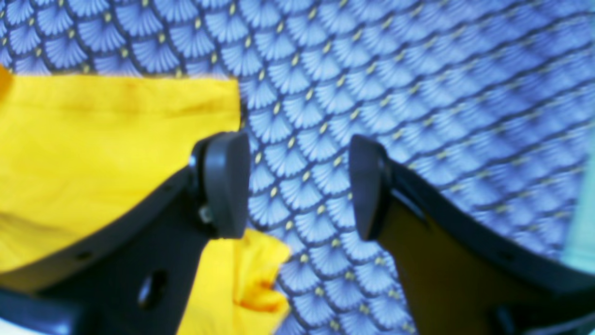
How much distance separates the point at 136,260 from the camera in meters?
0.061

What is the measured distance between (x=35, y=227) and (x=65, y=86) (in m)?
0.099

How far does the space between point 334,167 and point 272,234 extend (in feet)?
0.226

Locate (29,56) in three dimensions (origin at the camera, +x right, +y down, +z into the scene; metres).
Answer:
(-0.183, -0.076, 0.170)

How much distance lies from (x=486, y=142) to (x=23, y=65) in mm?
346

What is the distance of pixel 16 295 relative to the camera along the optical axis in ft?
0.133

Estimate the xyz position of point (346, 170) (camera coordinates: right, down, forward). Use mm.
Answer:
(37, 2, 196)

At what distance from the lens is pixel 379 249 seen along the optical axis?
0.201m

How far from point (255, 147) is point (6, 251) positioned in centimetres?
18.7

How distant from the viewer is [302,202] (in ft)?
0.632

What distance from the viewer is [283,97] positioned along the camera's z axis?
0.190 meters

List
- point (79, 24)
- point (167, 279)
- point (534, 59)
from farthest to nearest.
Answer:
point (534, 59) > point (79, 24) > point (167, 279)

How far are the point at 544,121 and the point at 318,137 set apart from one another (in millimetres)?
196

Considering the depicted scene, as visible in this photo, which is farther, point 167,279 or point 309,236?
point 309,236

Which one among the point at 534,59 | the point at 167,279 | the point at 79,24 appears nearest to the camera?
the point at 167,279

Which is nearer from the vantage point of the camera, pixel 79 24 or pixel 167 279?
pixel 167 279

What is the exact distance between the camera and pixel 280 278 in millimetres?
192

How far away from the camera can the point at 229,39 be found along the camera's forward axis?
0.185 m

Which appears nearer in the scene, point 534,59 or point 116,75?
point 116,75

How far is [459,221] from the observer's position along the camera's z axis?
0.211 feet

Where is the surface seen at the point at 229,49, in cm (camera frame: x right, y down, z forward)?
(-5.0, -8.6, 18.5)

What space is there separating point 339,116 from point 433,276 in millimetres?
144

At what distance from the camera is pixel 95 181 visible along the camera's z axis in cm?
17.6
